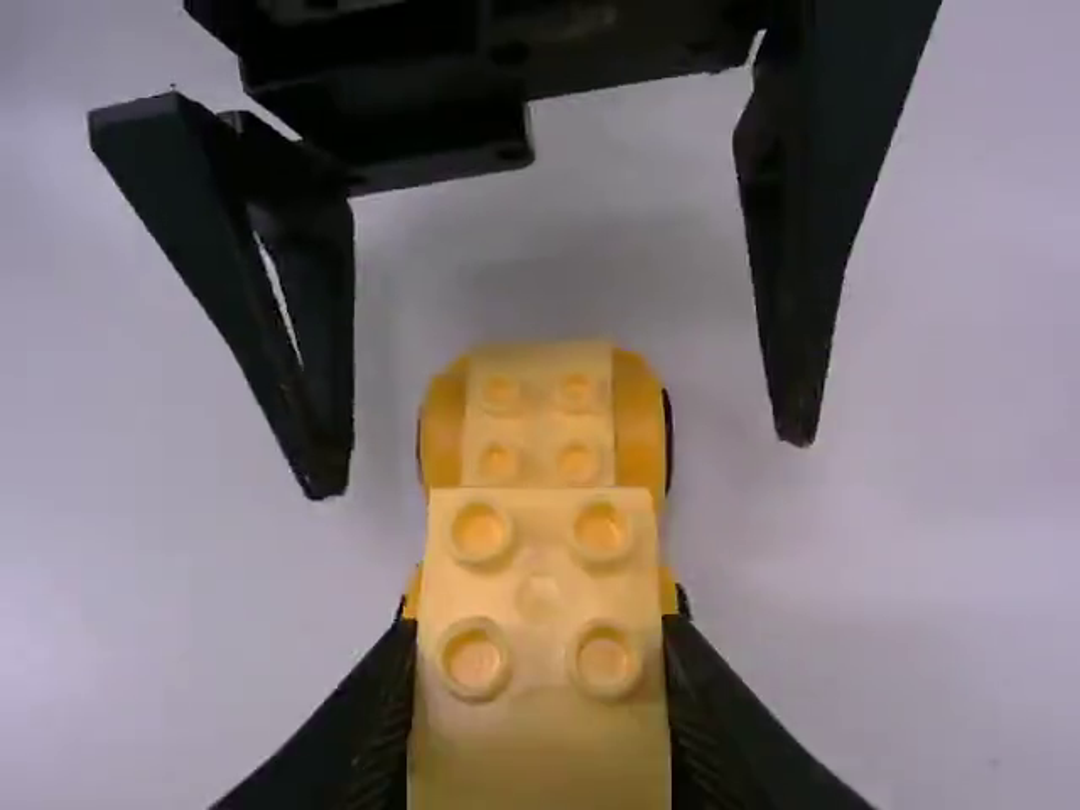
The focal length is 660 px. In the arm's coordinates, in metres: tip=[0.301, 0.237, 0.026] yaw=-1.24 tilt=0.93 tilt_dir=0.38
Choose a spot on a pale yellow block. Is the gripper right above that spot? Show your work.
Pale yellow block: at (542, 709)
Going straight down, the gripper lands at: (546, 655)
Gap right in the image ≈ 0.000 m
Gap up in the image ≈ -0.009 m
Image right, in the arm's axes = (cos(yaw), sin(yaw)) = (cos(-1.24), sin(-1.24)) = (0.325, -0.946)
Image up, in the arm's axes = (-sin(yaw), cos(yaw)) = (0.946, 0.325)
Move = gap right × image right + gap up × image up = 0.000 × (0.325, -0.946) + (-0.009) × (0.946, 0.325) = (-0.009, -0.003) m
New position = tip + move = (0.301, 0.237) + (-0.009, -0.003) = (0.292, 0.234) m
Length of the move = √((-0.009)² + (-0.003)²) = 0.009 m
Lined up (within 0.02 m)? 0.009 < 0.02, so yes
